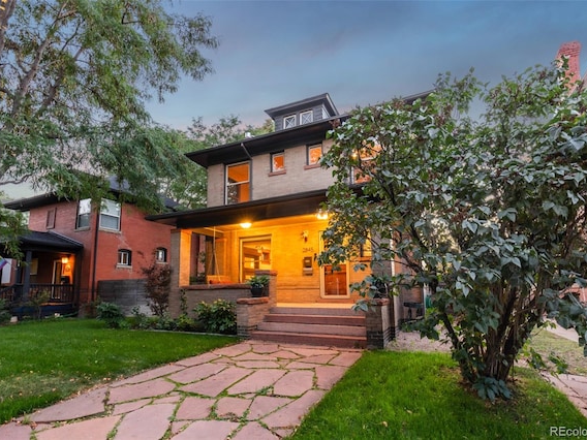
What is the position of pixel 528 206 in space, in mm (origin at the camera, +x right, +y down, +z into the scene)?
(1979, -118, 2804)

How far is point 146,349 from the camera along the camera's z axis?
238 inches

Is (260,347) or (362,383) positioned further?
(260,347)

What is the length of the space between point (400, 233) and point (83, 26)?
26.1 feet

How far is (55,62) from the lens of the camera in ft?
23.5

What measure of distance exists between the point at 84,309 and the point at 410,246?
13364mm

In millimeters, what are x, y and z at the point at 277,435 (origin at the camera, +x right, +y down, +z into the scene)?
(-140, 1862, 2826)

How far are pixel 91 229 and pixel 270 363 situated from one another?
12.2m

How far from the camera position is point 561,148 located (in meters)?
2.62

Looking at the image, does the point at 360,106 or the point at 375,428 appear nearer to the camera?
the point at 375,428

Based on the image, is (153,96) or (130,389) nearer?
(130,389)

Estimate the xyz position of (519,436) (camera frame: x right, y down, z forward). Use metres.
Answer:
(1.82, 1.75, 2.68)

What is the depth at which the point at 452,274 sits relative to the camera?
9.20ft

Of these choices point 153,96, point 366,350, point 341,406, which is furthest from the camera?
point 153,96

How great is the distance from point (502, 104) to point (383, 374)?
3.48 meters

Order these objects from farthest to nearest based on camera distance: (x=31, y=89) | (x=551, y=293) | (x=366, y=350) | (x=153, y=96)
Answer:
(x=153, y=96) → (x=31, y=89) → (x=366, y=350) → (x=551, y=293)

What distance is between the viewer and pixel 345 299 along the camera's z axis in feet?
32.0

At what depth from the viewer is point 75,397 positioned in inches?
152

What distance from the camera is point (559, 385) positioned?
3972 mm

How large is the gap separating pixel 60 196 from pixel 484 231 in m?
7.39

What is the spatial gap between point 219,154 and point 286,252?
4398 millimetres

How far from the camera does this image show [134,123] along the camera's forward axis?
26.1 feet

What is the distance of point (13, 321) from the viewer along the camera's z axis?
36.2 feet
